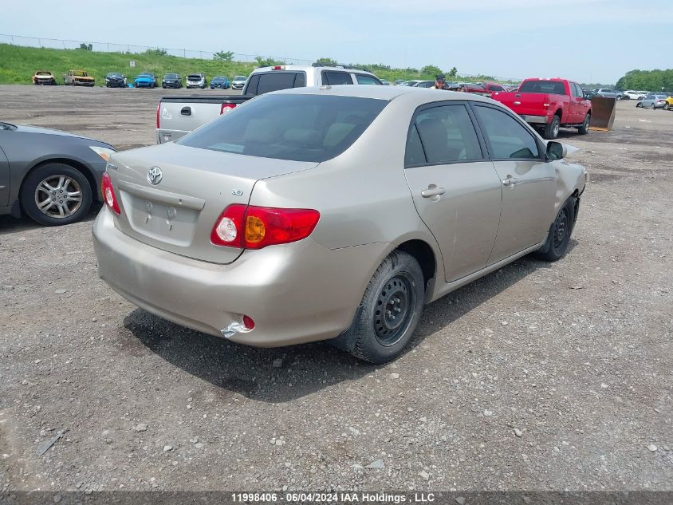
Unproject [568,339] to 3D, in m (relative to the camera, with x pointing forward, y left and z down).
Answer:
(4.03, -1.67, 0.63)

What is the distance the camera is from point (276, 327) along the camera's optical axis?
2.86m

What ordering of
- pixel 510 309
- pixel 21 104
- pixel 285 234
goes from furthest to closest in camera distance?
pixel 21 104 > pixel 510 309 > pixel 285 234

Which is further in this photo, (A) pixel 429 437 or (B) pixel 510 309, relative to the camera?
(B) pixel 510 309

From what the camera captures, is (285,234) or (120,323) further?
(120,323)

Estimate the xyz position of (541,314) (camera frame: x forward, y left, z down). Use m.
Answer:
(4.45, -1.63, 0.50)

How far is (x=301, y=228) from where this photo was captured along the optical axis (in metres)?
2.79

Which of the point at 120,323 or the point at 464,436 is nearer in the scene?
the point at 464,436

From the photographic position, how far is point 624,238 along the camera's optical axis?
265 inches

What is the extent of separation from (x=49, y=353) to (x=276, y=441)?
5.59 ft

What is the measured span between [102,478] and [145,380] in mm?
813

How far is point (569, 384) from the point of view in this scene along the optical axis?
3.42 m

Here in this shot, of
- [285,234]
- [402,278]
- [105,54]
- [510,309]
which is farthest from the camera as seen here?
[105,54]

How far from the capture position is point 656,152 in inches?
618

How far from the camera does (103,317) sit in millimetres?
4048

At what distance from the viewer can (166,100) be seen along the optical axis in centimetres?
827

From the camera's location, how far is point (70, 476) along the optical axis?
98.0 inches

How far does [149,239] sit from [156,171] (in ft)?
1.26

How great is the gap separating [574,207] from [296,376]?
3925 mm

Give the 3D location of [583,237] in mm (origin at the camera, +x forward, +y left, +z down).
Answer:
(6725, -2968, -182)

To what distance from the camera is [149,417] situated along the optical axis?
2.93 metres

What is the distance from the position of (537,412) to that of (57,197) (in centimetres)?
546

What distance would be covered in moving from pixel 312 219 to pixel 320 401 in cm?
105
